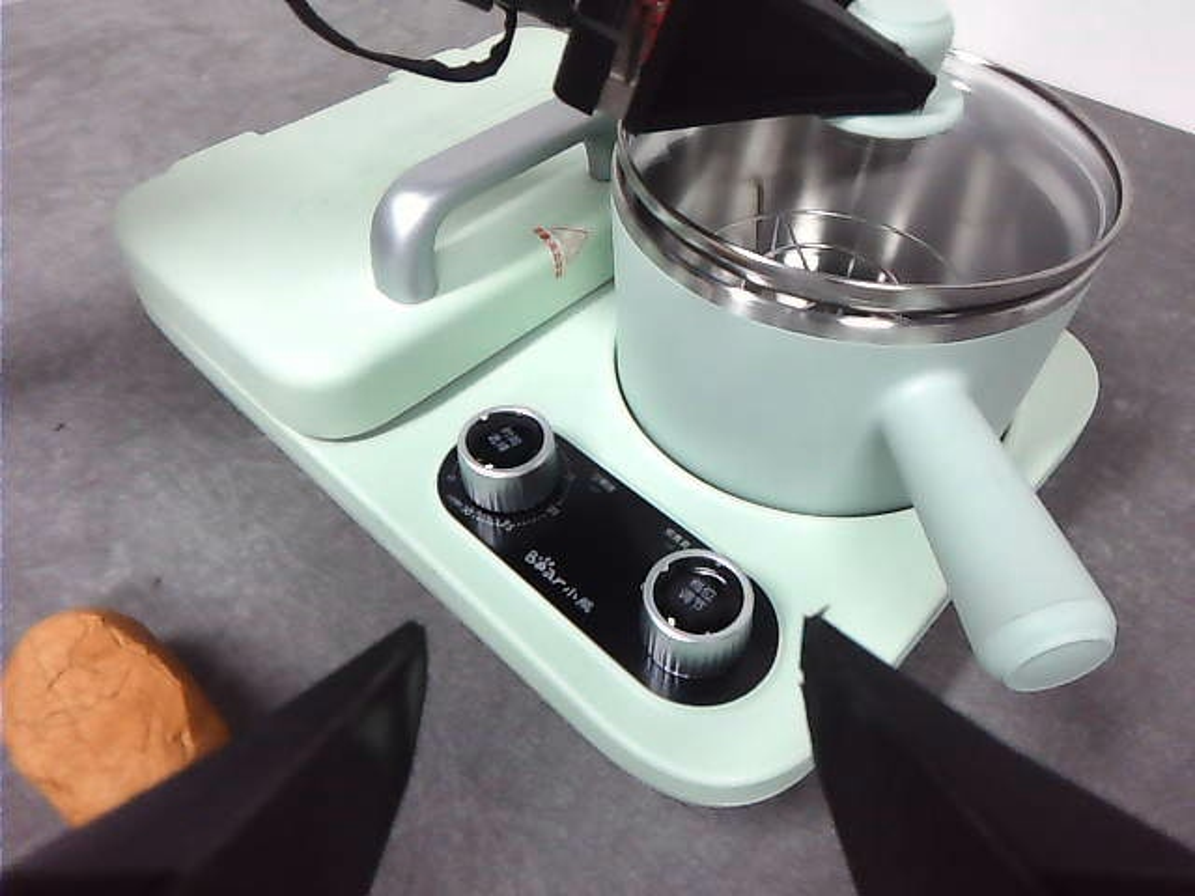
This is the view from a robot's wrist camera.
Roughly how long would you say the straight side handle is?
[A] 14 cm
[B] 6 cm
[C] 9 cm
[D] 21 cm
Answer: C
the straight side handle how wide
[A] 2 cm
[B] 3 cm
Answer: B
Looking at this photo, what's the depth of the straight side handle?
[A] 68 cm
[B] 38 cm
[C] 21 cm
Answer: C
